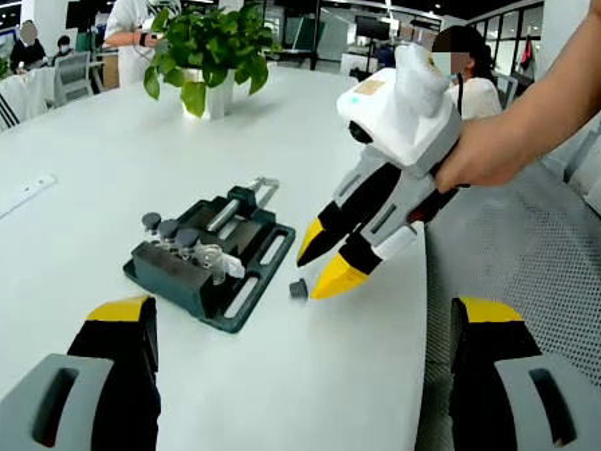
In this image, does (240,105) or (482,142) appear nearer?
(482,142)

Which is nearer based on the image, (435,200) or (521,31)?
(435,200)

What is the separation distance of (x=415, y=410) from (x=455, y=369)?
0.467 feet

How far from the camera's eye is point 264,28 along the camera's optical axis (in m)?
0.570

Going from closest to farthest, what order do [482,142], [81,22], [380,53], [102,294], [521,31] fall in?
[482,142] < [102,294] < [81,22] < [521,31] < [380,53]

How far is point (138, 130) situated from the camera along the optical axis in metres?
0.562

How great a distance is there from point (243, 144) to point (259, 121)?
16.0cm

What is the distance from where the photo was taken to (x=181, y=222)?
1.048ft

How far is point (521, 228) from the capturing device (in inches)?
8.90

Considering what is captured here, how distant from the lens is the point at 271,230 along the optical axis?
1.069 ft

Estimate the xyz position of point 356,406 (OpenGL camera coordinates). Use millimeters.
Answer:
(41, -139, -181)

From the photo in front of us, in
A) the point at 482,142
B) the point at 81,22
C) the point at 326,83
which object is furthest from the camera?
the point at 81,22

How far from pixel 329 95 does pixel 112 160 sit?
0.852 m

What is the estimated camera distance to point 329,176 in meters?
0.469

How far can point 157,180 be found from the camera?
0.400m

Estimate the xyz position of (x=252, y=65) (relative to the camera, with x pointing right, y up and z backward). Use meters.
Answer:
(-0.116, 0.381, -0.595)

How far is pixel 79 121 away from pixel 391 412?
3.058 feet

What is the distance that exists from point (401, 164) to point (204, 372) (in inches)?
8.49

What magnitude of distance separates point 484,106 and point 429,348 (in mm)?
900

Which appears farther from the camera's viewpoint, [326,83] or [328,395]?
[326,83]

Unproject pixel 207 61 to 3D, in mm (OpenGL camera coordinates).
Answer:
(-217, 369, -545)

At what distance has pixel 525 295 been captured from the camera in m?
0.191

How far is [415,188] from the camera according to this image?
19.7 cm
